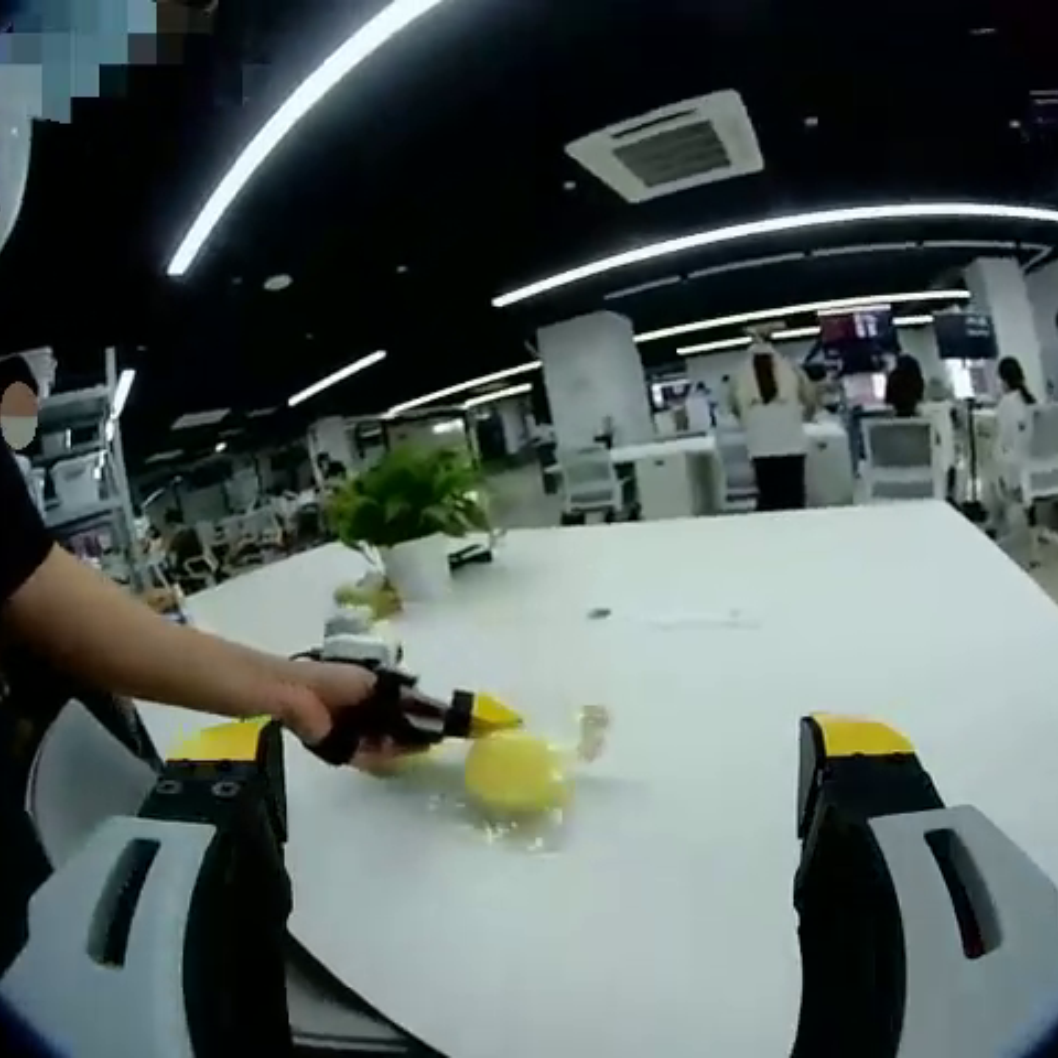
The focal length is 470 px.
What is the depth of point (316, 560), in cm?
165.1
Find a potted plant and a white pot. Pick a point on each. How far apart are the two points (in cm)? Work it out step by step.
Potted plant: pixel (415, 497), depth ≈ 90.9 cm
White pot: pixel (415, 563), depth ≈ 93.0 cm
Offset across the image ≈ 13.4 cm
Depth offset = 93.0 − 90.9 = 2.1 cm
Distance = √(offset across the image² + depth offset²) = √(13.4² + 2.1²) = 13.6 cm
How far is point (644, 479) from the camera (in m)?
3.245
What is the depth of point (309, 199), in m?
2.154
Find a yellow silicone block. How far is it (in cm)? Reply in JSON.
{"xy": [514, 772], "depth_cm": 33.0}
